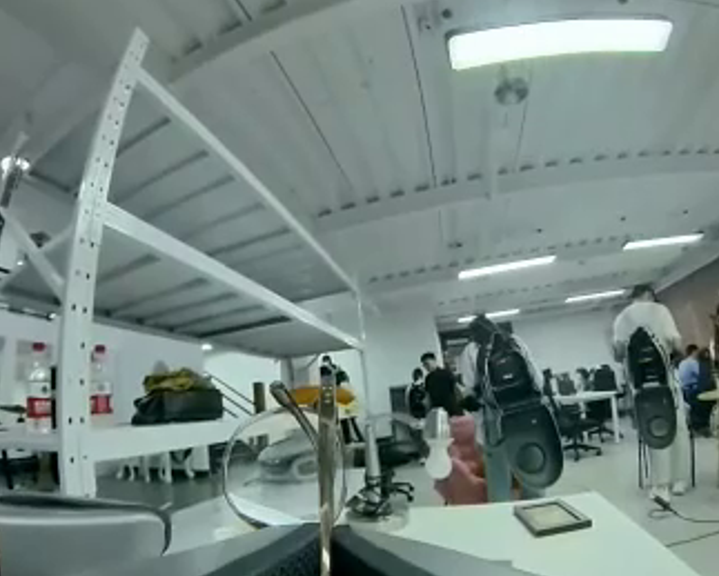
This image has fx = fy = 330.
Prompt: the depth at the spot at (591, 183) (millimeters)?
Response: ~2865 mm

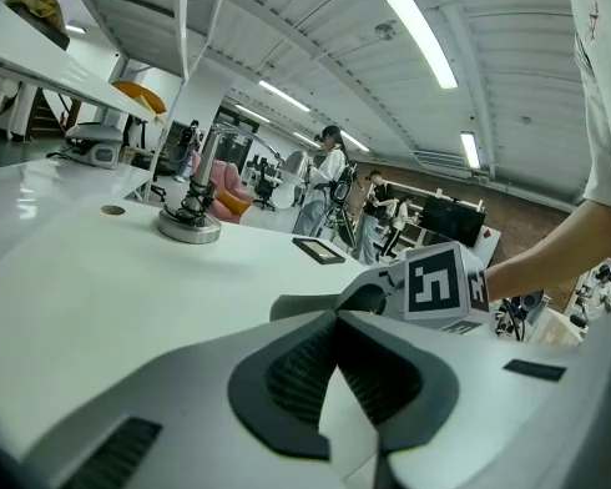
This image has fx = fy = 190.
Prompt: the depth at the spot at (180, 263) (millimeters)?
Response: ~309 mm

